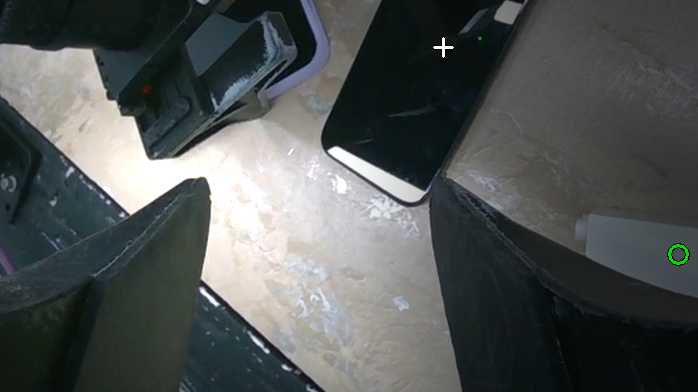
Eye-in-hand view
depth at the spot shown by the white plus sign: 272 millimeters
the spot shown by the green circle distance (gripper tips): 141 millimeters
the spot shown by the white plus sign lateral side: right
